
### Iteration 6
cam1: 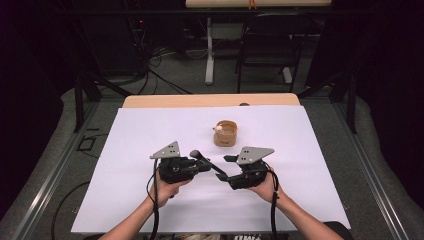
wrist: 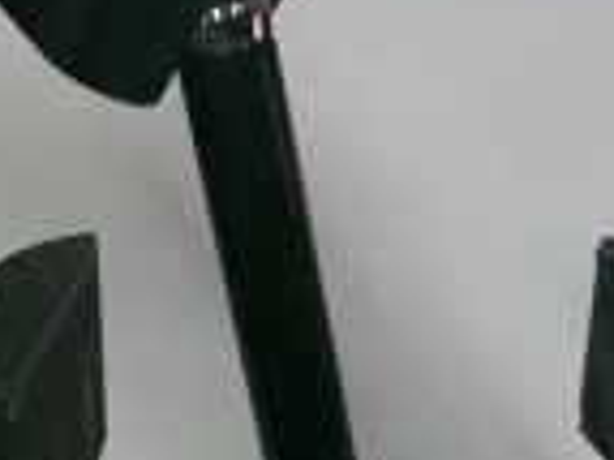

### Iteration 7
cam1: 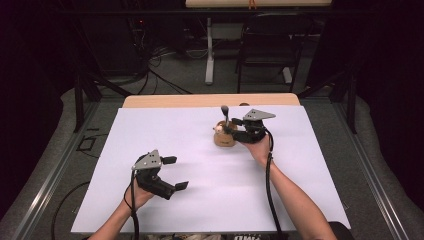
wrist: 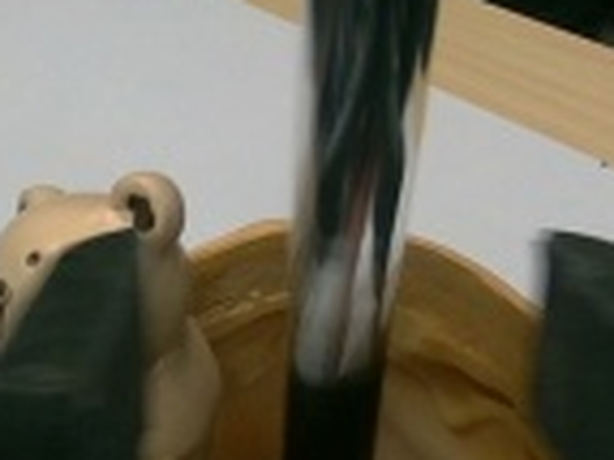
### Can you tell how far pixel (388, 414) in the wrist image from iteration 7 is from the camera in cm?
17 cm

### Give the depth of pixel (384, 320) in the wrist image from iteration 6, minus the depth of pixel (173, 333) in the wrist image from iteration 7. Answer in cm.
13 cm

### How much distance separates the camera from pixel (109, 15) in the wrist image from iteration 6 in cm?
10 cm

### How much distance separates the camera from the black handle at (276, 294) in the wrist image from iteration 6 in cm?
11 cm

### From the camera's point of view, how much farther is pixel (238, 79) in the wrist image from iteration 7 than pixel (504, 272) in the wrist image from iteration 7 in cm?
9 cm

